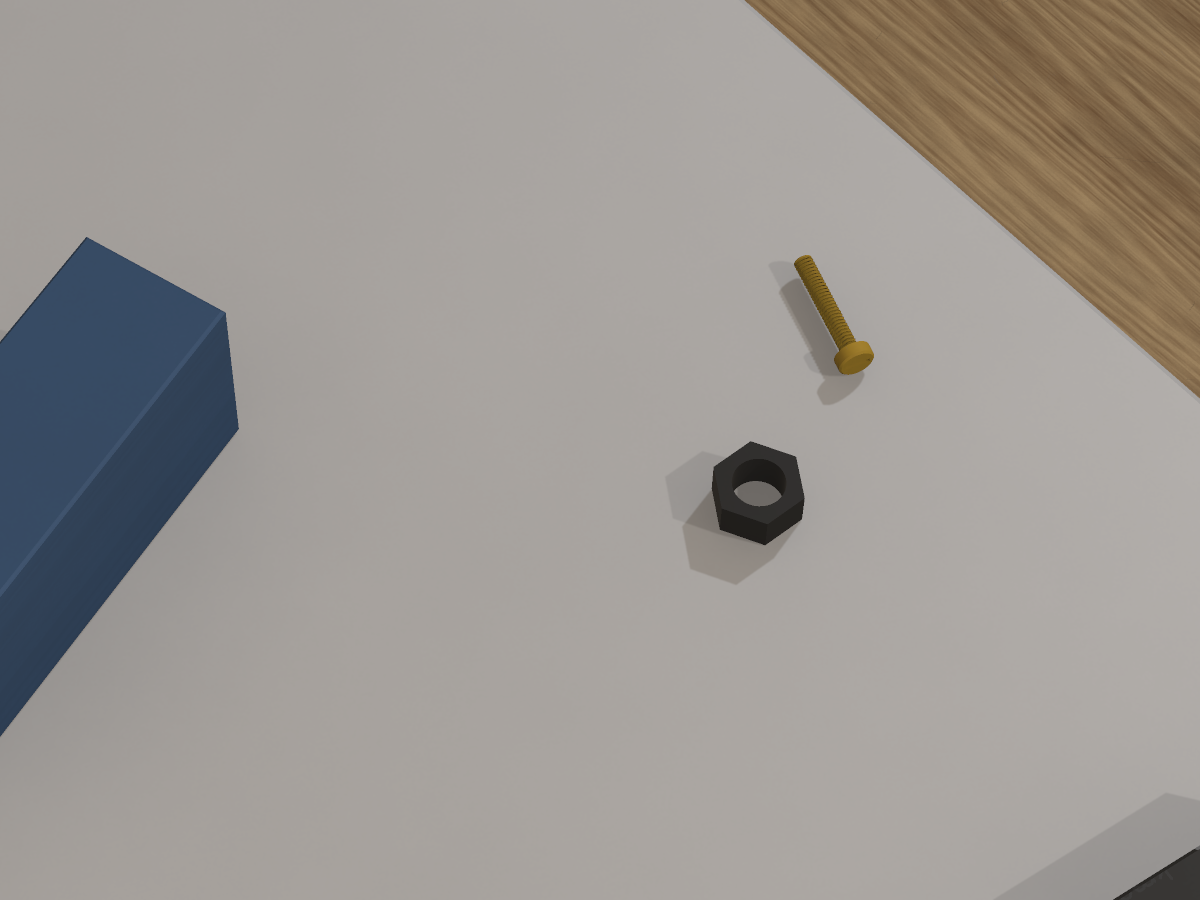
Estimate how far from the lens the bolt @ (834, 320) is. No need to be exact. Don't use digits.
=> thirty-one inches
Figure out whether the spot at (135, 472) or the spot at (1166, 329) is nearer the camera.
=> the spot at (135, 472)
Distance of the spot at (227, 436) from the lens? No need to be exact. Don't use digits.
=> thirty inches
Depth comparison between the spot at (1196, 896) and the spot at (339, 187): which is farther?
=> the spot at (339, 187)
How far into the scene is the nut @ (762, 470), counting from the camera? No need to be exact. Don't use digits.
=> thirty inches
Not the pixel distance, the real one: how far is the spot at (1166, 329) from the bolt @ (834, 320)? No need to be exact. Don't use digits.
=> forty-one inches
